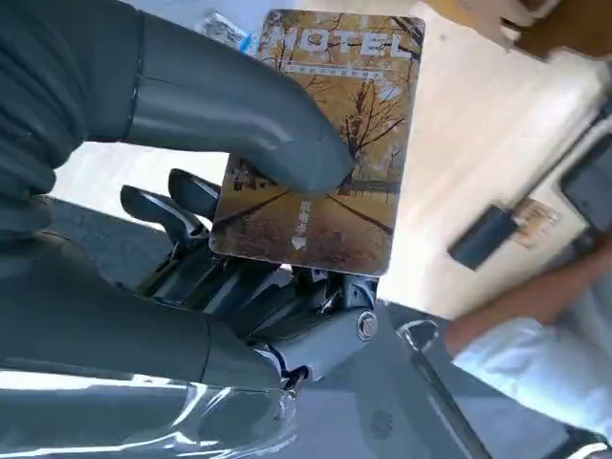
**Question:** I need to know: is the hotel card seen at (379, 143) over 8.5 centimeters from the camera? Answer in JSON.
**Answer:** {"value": true}

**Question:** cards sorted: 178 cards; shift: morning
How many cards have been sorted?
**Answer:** 178 cards have been sorted.

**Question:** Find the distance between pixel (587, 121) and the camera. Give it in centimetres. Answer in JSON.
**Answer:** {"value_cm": 36.3}

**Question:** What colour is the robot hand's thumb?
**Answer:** The thumb is dark grey.

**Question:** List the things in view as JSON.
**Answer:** ["robotic hand", "printed card", "light tabletop", "person's arm", "small black object", "dark phone-like object", "brown object"]

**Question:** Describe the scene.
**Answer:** A dark robotic hand holds a card printed with an autumn tree scene above a light tabletop. A person's arm in a pale sleeve reaches in from the right, near some dark objects on the table. Part of the background is blurry.

